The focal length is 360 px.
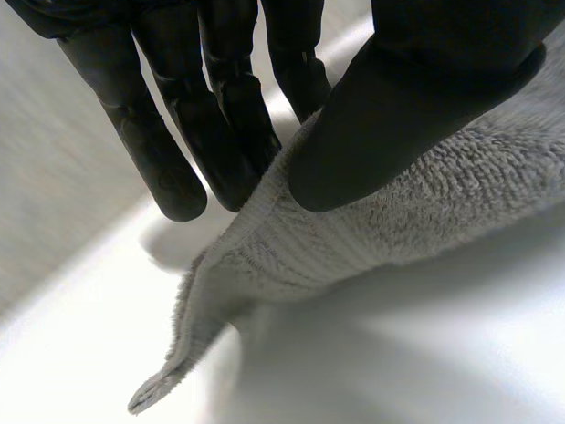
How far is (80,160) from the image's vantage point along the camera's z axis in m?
0.572

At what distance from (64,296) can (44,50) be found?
0.368m

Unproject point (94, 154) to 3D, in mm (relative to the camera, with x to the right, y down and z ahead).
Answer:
(-309, -94, 583)

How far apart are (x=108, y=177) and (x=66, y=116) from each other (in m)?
0.111

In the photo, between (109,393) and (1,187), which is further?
(1,187)

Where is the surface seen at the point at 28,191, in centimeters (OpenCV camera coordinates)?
(-38.3, -3.0, 53.3)

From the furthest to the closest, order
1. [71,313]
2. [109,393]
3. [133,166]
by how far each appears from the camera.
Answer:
[133,166] > [71,313] > [109,393]

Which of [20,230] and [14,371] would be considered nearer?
[14,371]

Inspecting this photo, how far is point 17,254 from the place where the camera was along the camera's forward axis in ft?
1.737

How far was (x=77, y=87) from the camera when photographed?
56.2 cm

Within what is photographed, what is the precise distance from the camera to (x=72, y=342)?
404 mm

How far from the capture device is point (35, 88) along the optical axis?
0.530 meters

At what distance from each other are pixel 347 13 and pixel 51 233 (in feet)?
2.718

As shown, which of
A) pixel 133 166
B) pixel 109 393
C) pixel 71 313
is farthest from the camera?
pixel 133 166

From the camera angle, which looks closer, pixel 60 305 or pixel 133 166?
pixel 60 305

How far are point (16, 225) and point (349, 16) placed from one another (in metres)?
0.856

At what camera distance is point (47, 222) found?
549 mm

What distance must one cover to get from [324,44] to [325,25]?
46 mm

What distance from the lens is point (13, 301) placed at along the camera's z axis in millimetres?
529

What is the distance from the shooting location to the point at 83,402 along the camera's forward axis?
336 millimetres

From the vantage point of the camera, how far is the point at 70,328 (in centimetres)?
42.5

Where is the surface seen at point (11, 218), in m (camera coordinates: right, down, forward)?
(-0.402, 0.010, 0.522)

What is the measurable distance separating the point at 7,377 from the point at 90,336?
0.102 m
